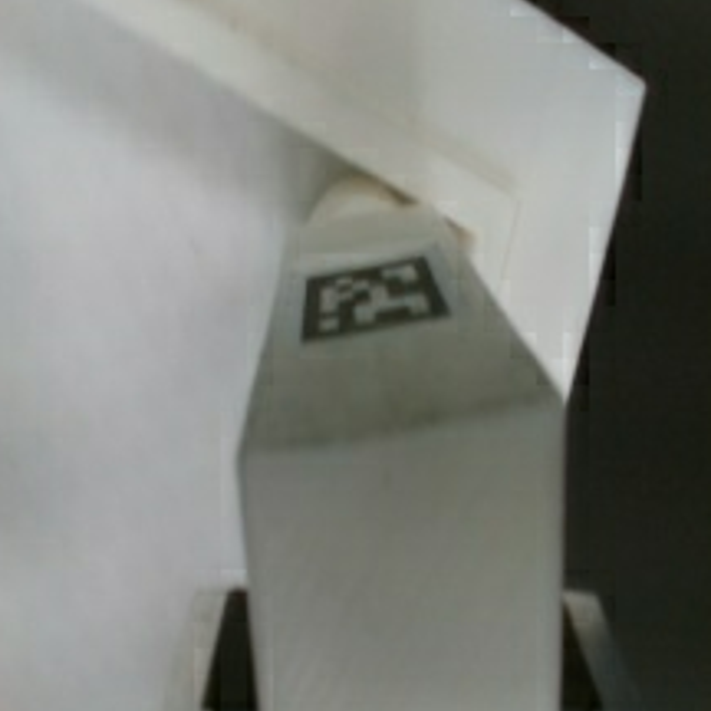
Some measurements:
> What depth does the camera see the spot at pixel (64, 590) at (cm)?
15 centimeters.
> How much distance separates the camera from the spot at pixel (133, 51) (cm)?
12 centimeters.
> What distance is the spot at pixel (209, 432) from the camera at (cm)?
14 centimeters.
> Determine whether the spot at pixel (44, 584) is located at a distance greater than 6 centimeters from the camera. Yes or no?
Yes.
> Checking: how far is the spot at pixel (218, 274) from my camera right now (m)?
0.14 meters.
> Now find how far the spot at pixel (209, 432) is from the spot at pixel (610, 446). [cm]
11 centimeters.
